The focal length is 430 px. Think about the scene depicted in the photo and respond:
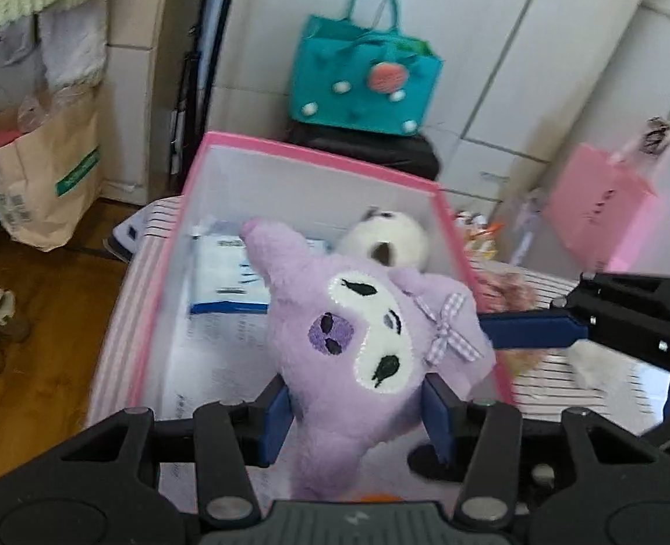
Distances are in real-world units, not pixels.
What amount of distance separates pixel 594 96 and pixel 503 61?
1.146 feet

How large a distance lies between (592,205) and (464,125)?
1.355 feet

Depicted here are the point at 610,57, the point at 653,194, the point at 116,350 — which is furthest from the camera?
the point at 610,57

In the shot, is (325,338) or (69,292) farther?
(69,292)

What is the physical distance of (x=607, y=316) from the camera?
0.155 metres

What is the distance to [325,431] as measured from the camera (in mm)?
136

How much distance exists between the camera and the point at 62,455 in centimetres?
7.0

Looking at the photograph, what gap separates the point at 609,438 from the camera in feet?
0.252

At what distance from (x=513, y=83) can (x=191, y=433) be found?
47.52 inches

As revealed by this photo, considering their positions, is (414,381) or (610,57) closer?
(414,381)

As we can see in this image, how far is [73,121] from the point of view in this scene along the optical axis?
84.1 cm

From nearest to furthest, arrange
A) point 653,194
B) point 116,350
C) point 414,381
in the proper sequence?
point 414,381, point 116,350, point 653,194

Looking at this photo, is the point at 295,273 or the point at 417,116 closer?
the point at 295,273

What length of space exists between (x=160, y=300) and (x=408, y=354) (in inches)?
5.49

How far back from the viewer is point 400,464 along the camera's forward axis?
0.938 ft

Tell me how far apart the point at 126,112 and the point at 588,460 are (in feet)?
4.201

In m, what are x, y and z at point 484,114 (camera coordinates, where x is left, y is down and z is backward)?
(-0.410, -0.443, -1.104)

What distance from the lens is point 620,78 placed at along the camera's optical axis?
964mm

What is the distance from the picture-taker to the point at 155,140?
1190mm

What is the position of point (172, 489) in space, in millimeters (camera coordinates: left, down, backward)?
(100, 131, -227)

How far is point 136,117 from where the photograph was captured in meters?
1.082

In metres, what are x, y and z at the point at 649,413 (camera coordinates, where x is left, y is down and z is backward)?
(-0.386, 0.173, -0.412)

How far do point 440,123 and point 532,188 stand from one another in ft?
1.430
